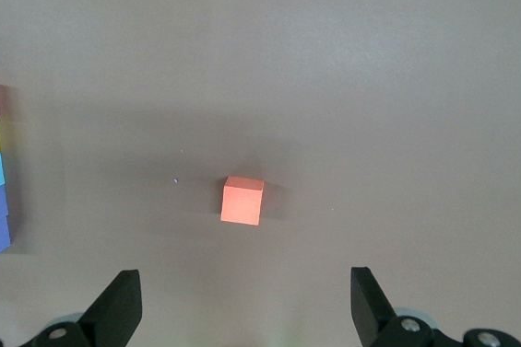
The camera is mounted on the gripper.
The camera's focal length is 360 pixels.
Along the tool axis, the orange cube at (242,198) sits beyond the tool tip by 40 cm.
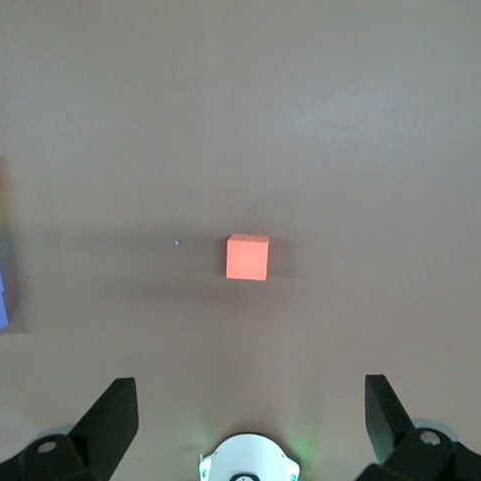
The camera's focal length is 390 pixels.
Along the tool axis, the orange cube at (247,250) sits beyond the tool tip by 44 cm.
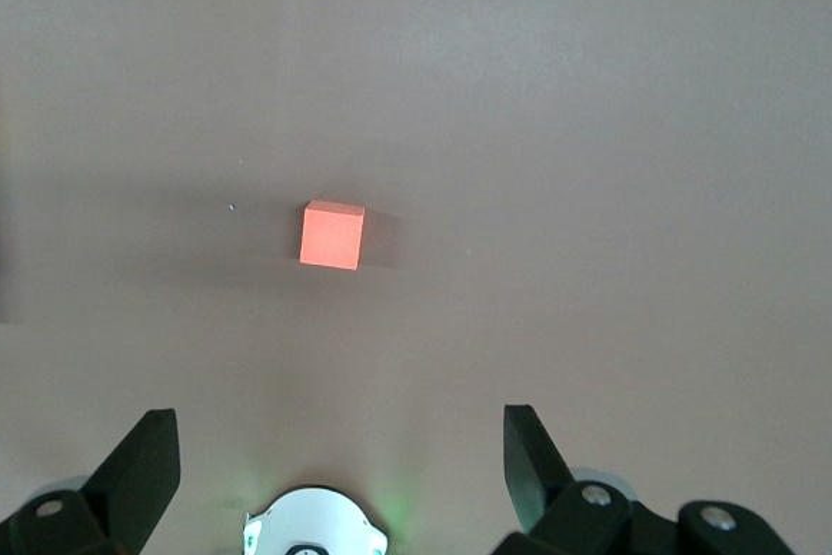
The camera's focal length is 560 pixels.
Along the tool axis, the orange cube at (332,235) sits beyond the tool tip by 43 cm.
